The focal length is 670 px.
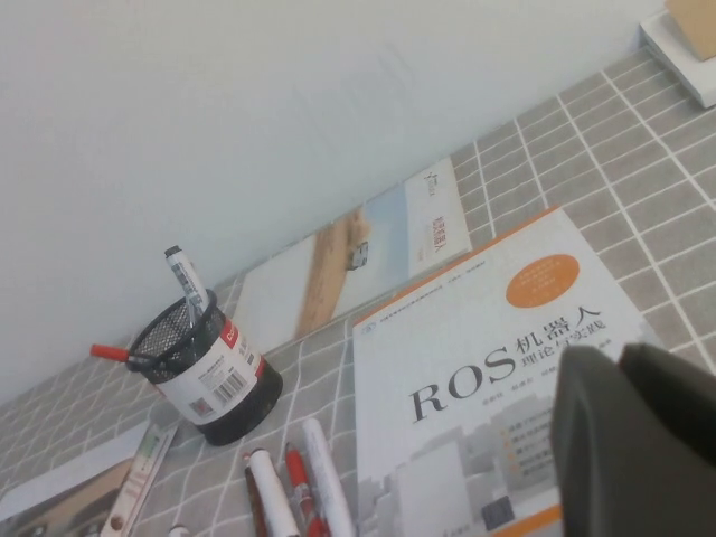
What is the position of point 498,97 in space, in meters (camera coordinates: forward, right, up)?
(0.746, 0.164, 0.196)

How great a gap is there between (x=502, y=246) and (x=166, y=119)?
453mm

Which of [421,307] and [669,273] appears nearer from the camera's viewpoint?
[669,273]

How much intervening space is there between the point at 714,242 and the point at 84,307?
797 millimetres

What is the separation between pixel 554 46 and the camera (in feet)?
2.335

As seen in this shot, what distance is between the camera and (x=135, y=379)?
30.97 inches

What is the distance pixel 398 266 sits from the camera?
620 millimetres

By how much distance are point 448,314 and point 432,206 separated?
22.4 centimetres

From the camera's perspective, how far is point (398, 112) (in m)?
0.761

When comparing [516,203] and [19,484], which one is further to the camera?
[19,484]

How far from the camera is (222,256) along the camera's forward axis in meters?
0.885

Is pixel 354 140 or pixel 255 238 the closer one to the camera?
pixel 354 140

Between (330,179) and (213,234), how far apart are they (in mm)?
173

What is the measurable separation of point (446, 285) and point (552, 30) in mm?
348

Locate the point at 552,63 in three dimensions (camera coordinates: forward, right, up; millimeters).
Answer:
(721, 214, 225)

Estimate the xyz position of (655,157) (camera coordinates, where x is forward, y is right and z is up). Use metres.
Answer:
(0.520, 0.233, 0.091)

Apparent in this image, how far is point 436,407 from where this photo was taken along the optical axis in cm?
41.2

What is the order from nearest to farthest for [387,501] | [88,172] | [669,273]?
[387,501] < [669,273] < [88,172]

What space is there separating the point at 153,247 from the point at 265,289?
198 millimetres

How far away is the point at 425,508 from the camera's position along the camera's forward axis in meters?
0.355

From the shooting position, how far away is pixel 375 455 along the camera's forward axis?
41.1 cm

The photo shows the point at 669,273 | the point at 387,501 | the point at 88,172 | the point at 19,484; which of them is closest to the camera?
the point at 387,501

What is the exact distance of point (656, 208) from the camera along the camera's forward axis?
469 mm
